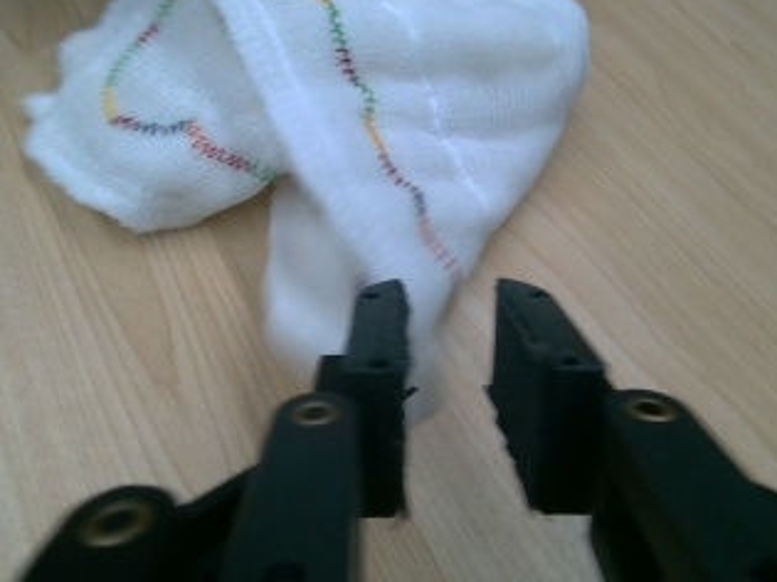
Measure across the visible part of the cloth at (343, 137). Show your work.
Real size ~ 14.4 cm
Opposite edges: (103, 23), (506, 215)
Apparent size = sqrt((506 - 103)**2 + (215 - 23)**2) = 446 px
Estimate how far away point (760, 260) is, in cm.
19.6
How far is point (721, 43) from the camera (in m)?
0.265
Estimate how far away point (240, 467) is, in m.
0.134
